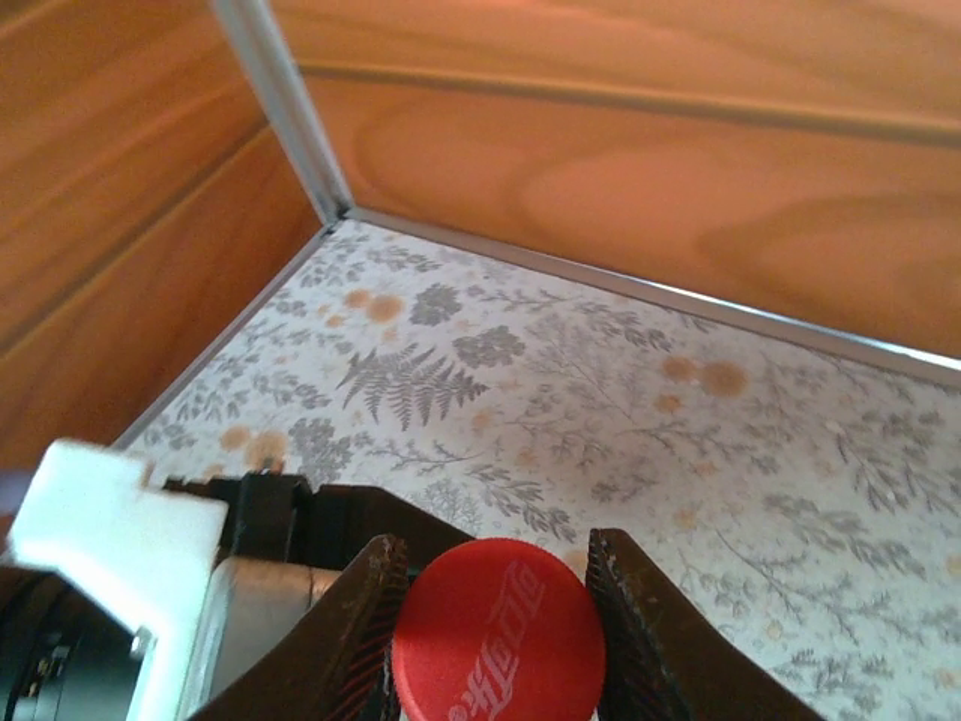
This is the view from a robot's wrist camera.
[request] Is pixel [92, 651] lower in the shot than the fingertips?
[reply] yes
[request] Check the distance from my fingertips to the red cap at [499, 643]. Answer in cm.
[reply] 2.3 centimeters
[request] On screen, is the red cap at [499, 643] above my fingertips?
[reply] no
